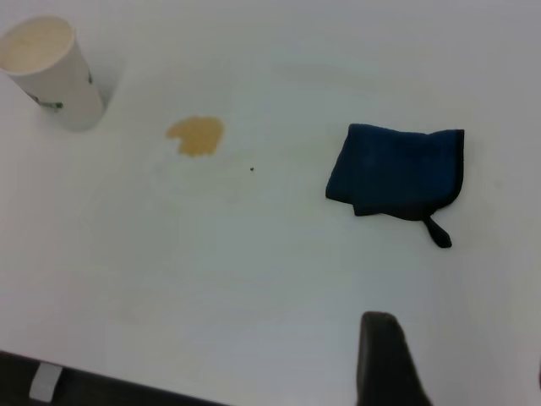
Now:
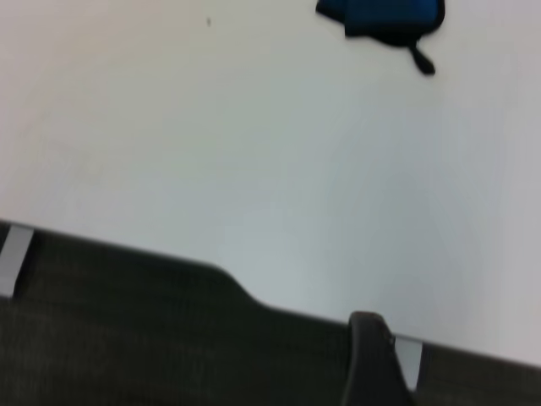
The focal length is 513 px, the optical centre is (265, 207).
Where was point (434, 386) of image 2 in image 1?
out of view
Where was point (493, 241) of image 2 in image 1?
out of view
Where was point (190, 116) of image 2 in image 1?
[234, 252]
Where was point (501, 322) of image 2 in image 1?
out of view
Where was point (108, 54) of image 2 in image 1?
[158, 195]
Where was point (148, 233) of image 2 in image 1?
[193, 375]
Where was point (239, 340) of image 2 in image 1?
out of view
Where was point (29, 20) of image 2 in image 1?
[86, 165]
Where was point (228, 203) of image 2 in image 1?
[273, 341]
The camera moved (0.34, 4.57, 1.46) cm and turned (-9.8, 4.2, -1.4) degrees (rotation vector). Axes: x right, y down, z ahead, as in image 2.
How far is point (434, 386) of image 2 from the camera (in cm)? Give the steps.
In image 1: out of view, so can't triangulate
Depth by eye ~ 111.9 cm
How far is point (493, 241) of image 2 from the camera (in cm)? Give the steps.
In image 1: out of view, so can't triangulate
Depth by eye ~ 45.3 cm
